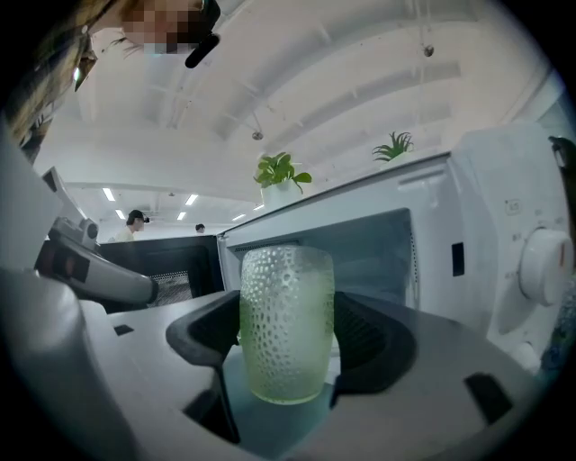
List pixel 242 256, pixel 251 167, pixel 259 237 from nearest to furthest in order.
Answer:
pixel 259 237
pixel 242 256
pixel 251 167

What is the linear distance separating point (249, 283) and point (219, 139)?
3612 millimetres

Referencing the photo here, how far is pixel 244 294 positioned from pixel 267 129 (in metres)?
3.365

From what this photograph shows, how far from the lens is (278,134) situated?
3048 mm

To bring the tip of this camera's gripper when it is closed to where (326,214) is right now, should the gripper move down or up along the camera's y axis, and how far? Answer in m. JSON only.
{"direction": "up", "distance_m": 0.064}

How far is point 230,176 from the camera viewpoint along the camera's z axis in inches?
109.12

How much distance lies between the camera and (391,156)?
0.168 metres

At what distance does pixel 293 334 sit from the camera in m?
0.063

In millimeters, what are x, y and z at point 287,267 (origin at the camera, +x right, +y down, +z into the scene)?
(-1, 24, 76)

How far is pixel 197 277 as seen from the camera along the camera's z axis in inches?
8.57

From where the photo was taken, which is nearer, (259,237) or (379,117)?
(259,237)

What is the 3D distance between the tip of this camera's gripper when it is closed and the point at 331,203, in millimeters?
88

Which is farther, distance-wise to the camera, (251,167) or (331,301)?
(251,167)

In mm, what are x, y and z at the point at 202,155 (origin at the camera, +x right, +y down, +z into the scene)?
(-1747, -1451, 2290)

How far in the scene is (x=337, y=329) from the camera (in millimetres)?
71

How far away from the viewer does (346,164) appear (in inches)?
160.63

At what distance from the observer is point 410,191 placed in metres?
0.078

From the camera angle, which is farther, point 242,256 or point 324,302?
point 242,256

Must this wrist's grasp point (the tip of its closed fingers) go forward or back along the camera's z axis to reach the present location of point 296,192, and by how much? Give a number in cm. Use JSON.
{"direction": "forward", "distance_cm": 13.7}

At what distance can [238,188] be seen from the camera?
2893 mm

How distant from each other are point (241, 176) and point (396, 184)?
3351 mm

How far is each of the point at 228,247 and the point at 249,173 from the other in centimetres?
336.3

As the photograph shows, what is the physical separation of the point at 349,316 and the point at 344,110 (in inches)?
148.95

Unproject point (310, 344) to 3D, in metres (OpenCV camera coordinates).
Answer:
(0.013, 0.068, 0.063)

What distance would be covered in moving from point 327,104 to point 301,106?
22.25 inches

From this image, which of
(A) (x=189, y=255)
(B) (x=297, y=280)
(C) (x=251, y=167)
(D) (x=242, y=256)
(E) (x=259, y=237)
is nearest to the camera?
(B) (x=297, y=280)

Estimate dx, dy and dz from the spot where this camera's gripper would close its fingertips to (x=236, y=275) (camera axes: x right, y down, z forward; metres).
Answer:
(-0.100, 0.045, 0.149)
